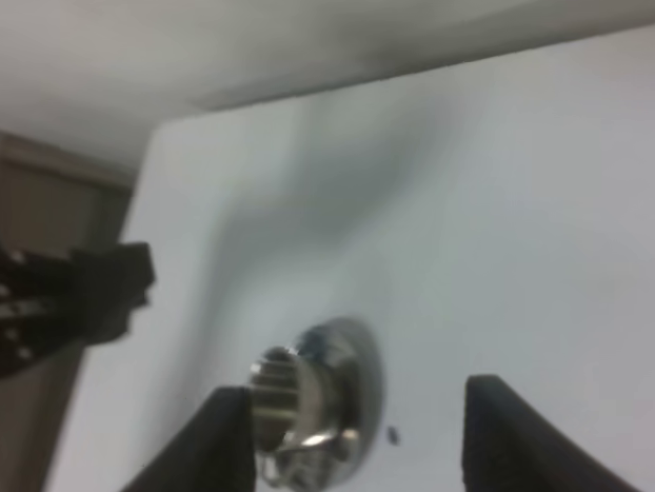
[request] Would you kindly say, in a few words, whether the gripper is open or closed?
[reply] The gripper is open
[request] What distance separates the spot at pixel (159, 124) from the camera in inches? Just the number.
[reply] 30.3
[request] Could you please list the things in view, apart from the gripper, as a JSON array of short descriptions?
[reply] ["shiny silver metal object with a round shape", "white flat surface", "blurry black object at the left edge"]
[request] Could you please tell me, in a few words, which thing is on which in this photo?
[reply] Shiny metal object on a white surface
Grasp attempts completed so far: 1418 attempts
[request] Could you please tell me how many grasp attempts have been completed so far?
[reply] 1418 attempts
[request] distance the spot at pixel (83, 221) and the point at (293, 399)
Report lengths in inches. Just the number.
[reply] 39.4
[request] Find the depth of the point at (293, 399). Report lengths in inches. Just the number.
[reply] 13.6
